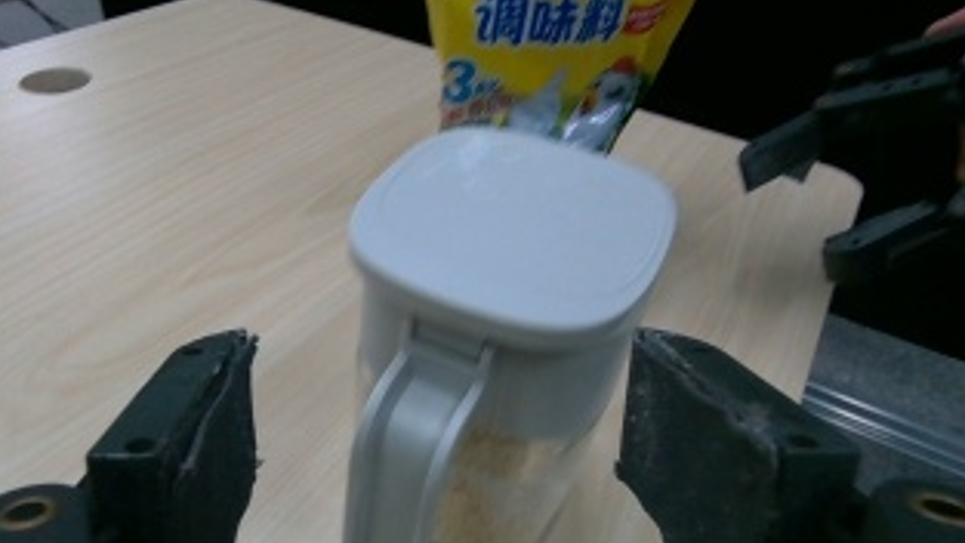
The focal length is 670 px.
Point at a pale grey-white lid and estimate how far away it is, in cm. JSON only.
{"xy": [513, 226], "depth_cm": 17.2}
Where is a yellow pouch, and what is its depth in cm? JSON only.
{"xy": [553, 26], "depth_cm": 28.6}
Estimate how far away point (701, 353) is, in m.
0.093
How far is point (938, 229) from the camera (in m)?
0.262
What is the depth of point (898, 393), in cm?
120.3
